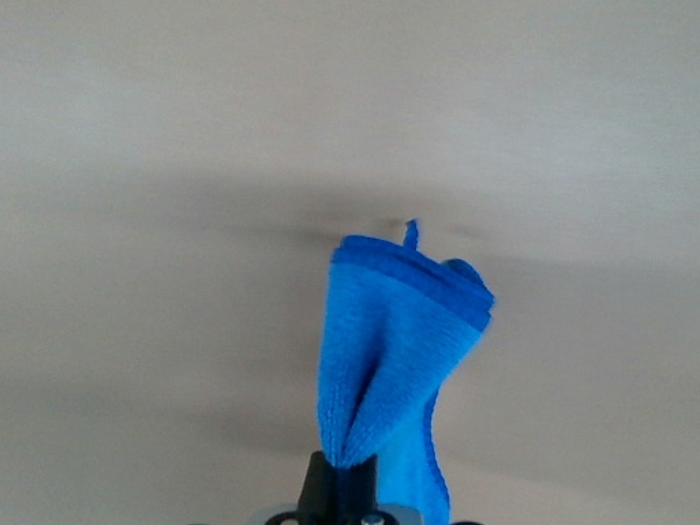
How far off is point (x=422, y=107) from whoever took this picture? (in cm) Digits only.
Answer: 30.6
Estimate depth: point (x=485, y=258). (in cm) Digits only.
Answer: 31.2
Which is the more distant of point (x=373, y=360) and point (x=536, y=322)?
Answer: point (x=536, y=322)
Along the viewing direction, how far away is point (x=149, y=128)? (in cm) Digits only.
Answer: 33.9
How far do you reckon point (x=536, y=322) is from point (x=149, y=128)? (in cm) Digits only.
Answer: 26.7
In three-dimensional space, how far apart are point (x=422, y=107) and point (x=373, y=360)? (in cm) Digits only.
Answer: 20.0
What is the depth value of point (x=648, y=360)? (in cm) Digits only.
Answer: 30.2
